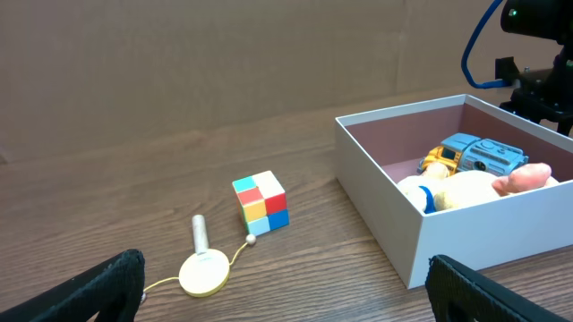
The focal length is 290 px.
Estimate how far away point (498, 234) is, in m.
0.247
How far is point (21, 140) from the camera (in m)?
0.542
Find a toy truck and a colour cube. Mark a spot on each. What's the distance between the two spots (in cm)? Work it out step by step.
Toy truck: at (466, 152), depth ≈ 32.2 cm
Colour cube: at (260, 191), depth ≈ 32.5 cm
Offset across the image ≈ 23.5 cm
Depth offset = 32.5 - 32.2 = 0.3 cm
Total distance = √(offset across the image² + depth offset²) = √(23.5² + 0.3²) = 23.5 cm
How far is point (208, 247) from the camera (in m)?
0.315
